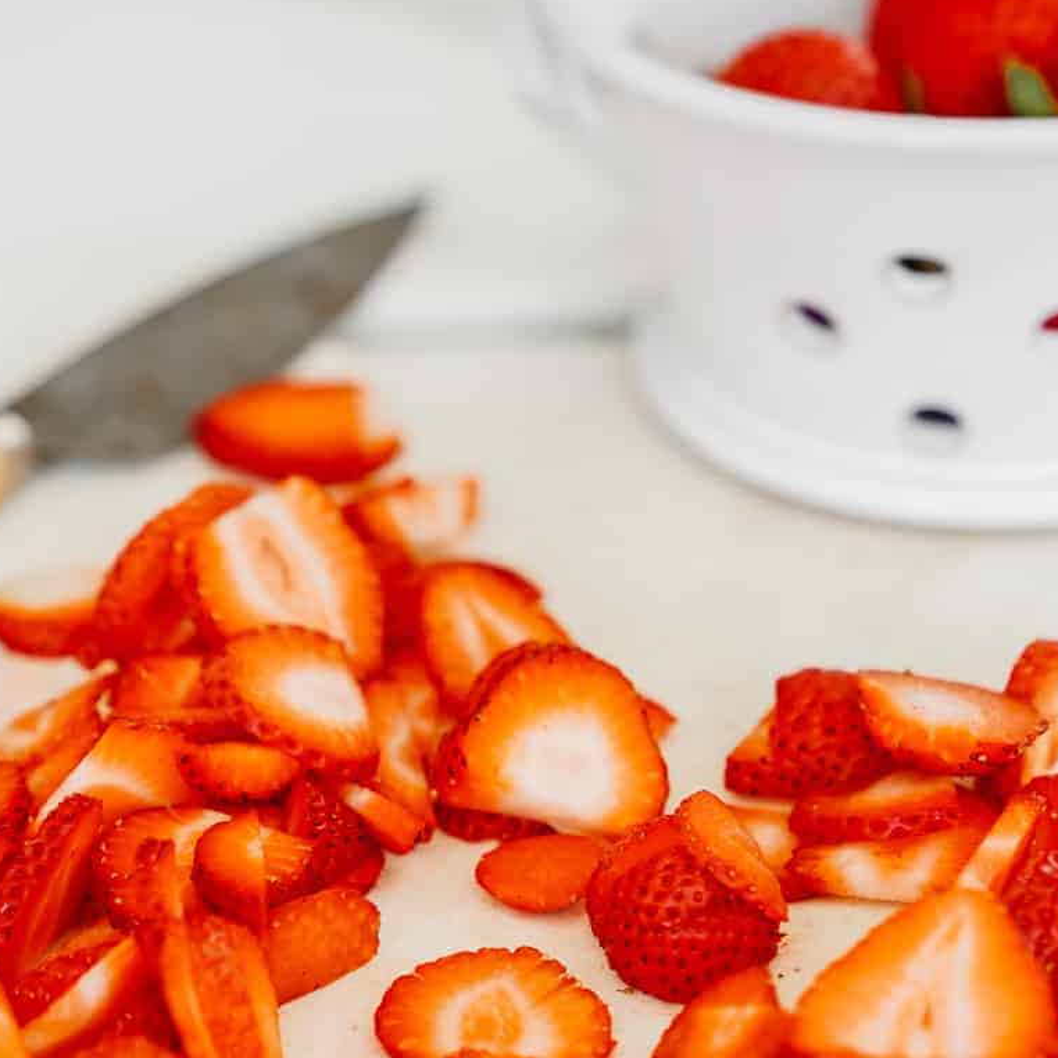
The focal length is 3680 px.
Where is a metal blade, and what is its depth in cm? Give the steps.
Pixel: (203, 346)
Edges: (39, 443), (421, 208)
Size in pixels = √((421 − 39)² + (443 − 208)²) = 448 px
Physical size ≈ 7.0 cm
Depth = focal length × physical size ÷ size in pixels = 3680 × 7.0 ÷ 448 = 57.5 cm
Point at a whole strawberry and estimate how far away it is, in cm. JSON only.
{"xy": [992, 17], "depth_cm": 53.0}
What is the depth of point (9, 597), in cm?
53.1
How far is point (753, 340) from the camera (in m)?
0.540
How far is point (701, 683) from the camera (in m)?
0.508
